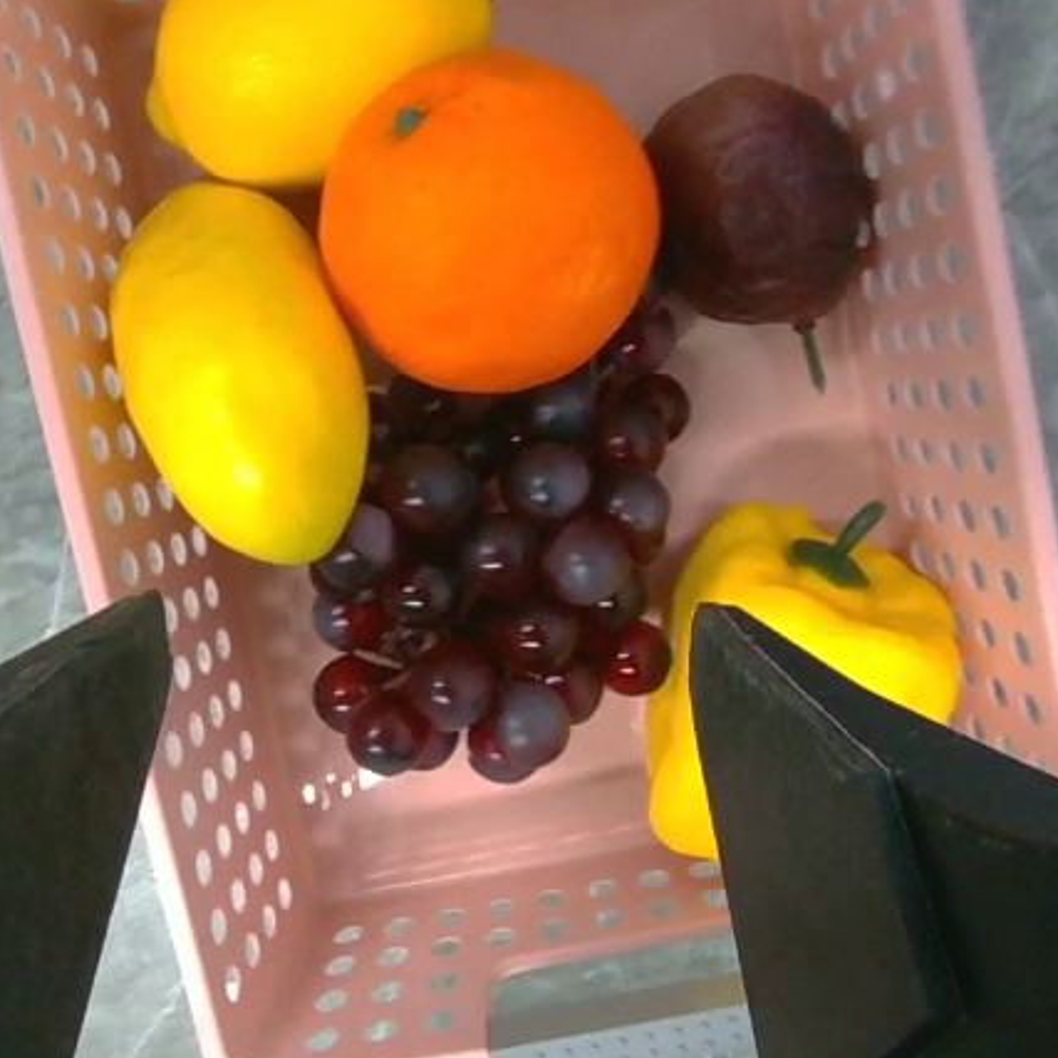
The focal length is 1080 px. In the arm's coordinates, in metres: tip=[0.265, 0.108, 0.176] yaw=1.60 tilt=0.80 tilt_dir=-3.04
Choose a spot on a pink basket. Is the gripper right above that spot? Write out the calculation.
Pink basket: at (367, 895)
Going straight down, the gripper lands at: (482, 534)
Error right in the picture ~ -0.038 m
Error up in the picture ~ -0.116 m
Picture right, in the arm's axes = (cos(yaw), sin(yaw)) = (cos(1.60), sin(1.60)) = (-0.029, 1.000)
Picture up, in the arm's axes = (-sin(yaw), cos(yaw)) = (-1.000, -0.029)
Move = error right * picture right + error up * picture up = -0.038 * (-0.029, 1.000) + (-0.116) * (-1.000, -0.029) = (0.117, -0.035) m
New position = tip + move = (0.265, 0.108) + (0.117, -0.035) = (0.382, 0.073) m
Length of the move = sqrt(0.117**2 + (-0.035)**2) = 0.122 m
Lined up (within 0.02 m)? 0.122 >= 0.02, so no
